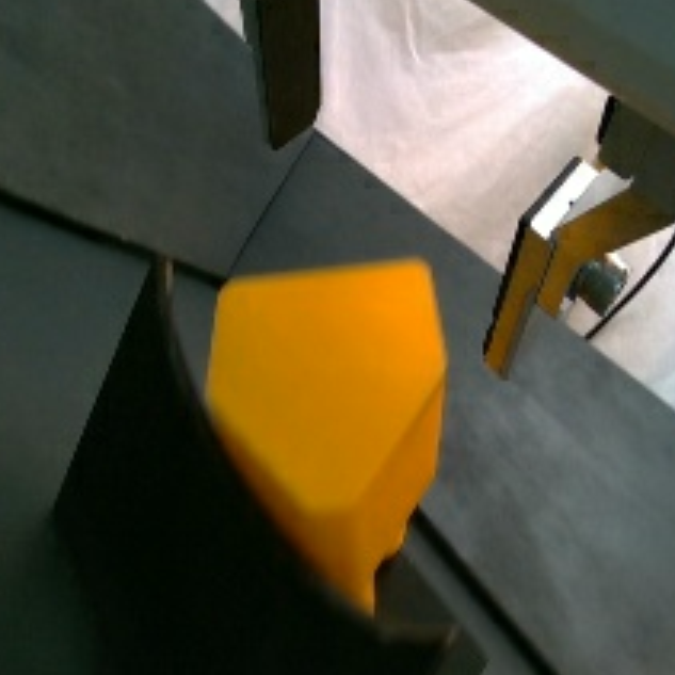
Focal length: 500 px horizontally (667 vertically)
Input: For point (449, 183) and point (305, 369), whose distance to the camera is larger?
Output: point (449, 183)
Input: Is the distance from the camera to point (135, 212) greater than the distance to point (398, 513)? Yes or no?
Output: yes
Input: Let me know the depth of point (62, 299). Round it.
Output: roughly 28 cm
